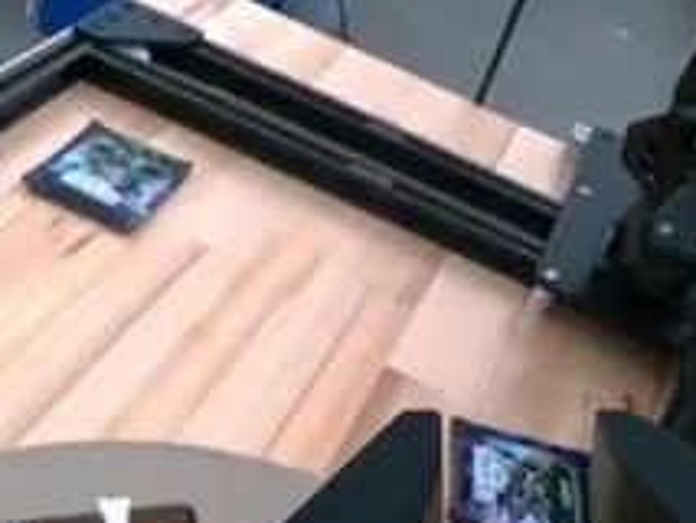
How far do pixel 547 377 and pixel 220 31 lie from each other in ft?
1.142

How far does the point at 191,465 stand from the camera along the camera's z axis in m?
0.452

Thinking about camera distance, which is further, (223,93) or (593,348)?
(223,93)

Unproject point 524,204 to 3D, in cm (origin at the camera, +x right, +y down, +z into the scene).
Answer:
(11.0, -3.5, 65.0)

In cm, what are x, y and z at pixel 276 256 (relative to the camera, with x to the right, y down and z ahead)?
(-3.8, -0.2, 57.7)

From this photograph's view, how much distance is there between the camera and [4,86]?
1.982ft

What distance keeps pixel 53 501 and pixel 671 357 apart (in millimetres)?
355

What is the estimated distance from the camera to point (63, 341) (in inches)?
19.24

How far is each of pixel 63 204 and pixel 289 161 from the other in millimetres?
139

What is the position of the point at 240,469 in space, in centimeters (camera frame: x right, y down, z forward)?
(-4.5, 8.9, 45.7)

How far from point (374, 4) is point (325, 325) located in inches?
94.33

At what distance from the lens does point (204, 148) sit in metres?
0.635

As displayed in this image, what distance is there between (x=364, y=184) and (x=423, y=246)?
0.168 feet

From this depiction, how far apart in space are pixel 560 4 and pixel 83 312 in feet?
9.573

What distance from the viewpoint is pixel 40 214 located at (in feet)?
1.811

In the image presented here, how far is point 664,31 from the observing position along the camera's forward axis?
327.7 centimetres

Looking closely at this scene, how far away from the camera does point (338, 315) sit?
552 mm

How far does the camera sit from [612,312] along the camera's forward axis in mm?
595

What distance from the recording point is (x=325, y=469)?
47.1 cm
